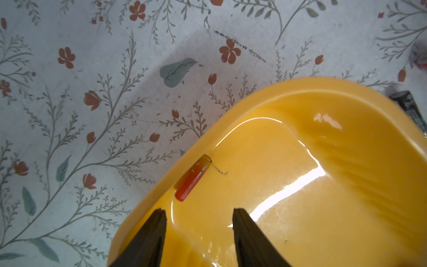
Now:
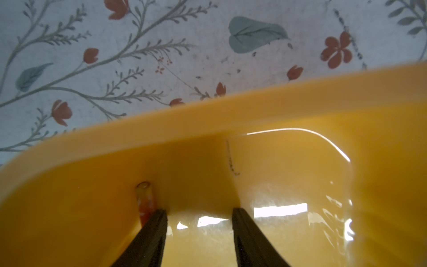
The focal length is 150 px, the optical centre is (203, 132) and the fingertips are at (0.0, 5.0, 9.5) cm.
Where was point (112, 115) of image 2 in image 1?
[120, 165]
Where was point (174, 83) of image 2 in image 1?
[146, 126]
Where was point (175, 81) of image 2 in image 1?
[146, 124]
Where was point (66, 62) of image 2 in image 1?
[79, 149]
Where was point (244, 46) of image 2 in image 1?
[175, 81]
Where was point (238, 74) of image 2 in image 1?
[180, 98]
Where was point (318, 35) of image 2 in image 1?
[213, 50]
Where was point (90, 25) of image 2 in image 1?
[83, 120]
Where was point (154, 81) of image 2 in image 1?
[134, 131]
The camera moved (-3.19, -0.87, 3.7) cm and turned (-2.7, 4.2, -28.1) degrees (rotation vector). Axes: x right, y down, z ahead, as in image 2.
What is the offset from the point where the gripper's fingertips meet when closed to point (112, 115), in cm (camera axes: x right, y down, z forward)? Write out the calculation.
Same point in image 1: (120, 165)
Lens distortion: small
Corrected for the turn = (120, 165) rotated by (2.7, -4.2, 28.1) degrees = (101, 112)
Parallax in x = 101 - 112 = -11 px
Pixels from centre = 101 - 203 = -102 px
Depth = (focal length × move right - pixels from centre × move ahead) / parallax = (150 × (-3.19) - (-102) × 3.7) / (-11) = (-478.5 - (-377.4)) / (-11) = -101.1 / (-11) = 9.2 cm
Right of the camera = (x - centre x) × depth / focal length = (112 - 203) × 9.2 / 150 = -5.6 cm
Down from the camera = (y - centre y) × depth / focal length = (115 - 132) × 9.2 / 150 = -1.0 cm
Offset = (right, down, depth) - fingertips = (-5.6, -1.0, 9.2) - (0.0, 5.0, 9.5) = (-5.6, -6.0, -0.3) cm
Between the fingers? no
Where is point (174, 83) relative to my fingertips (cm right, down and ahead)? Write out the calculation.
Same point in image 1: (146, 126)
Lens distortion: small
Corrected for the turn = (146, 126) rotated by (2.7, -4.2, 28.1) degrees = (145, 89)
Parallax in x = 145 - 174 = -29 px
Pixels from centre = 145 - 203 = -58 px
Depth = (focal length × move right - pixels from centre × move ahead) / parallax = (150 × (-3.19) - (-58) × 3.7) / (-29) = (-478.5 - (-214.6)) / (-29) = -263.9 / (-29) = 9.1 cm
Right of the camera ≈ -1.8 cm
Down from the camera ≈ -2.7 cm
Offset = (right, down, depth) - fingertips = (-1.8, -2.7, 9.1) - (0.0, 5.0, 9.5) = (-1.8, -7.7, -0.4) cm
Between the fingers? no
